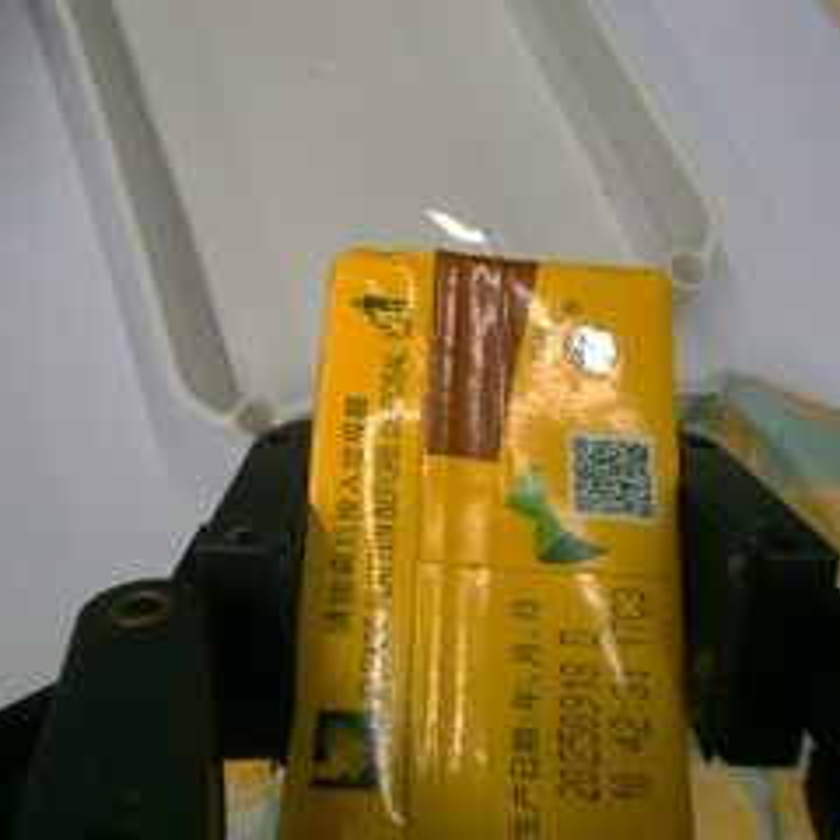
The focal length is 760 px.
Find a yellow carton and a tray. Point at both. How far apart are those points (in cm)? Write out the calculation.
Yellow carton: pixel (491, 726), depth ≈ 7.8 cm
Tray: pixel (327, 127), depth ≈ 33.0 cm
Gap across the image ≈ 16.4 cm
Depth gap = 33.0 − 7.8 = 25.2 cm
Distance = √(gap across the image² + depth gap²) = √(16.4² + 25.2²) = 30.1 cm
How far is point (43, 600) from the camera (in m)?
0.268
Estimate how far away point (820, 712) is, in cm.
7.2
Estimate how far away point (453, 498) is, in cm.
8.5
